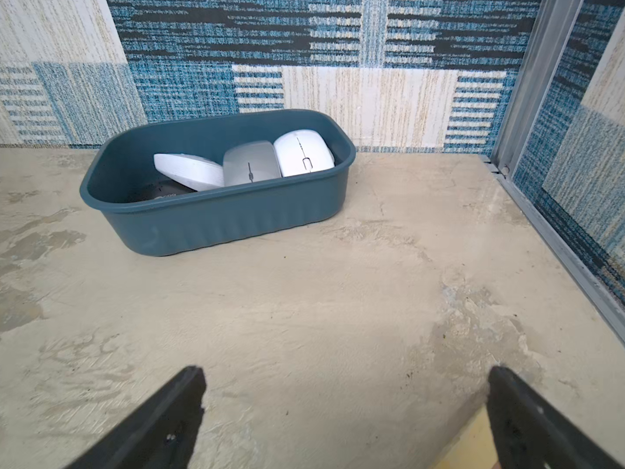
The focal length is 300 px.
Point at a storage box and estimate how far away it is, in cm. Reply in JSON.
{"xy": [166, 225], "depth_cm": 25.7}
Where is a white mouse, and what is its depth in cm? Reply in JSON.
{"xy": [303, 154], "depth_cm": 32.8}
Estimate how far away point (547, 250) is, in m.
0.304
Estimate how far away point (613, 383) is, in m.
0.203
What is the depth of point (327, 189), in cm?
29.8
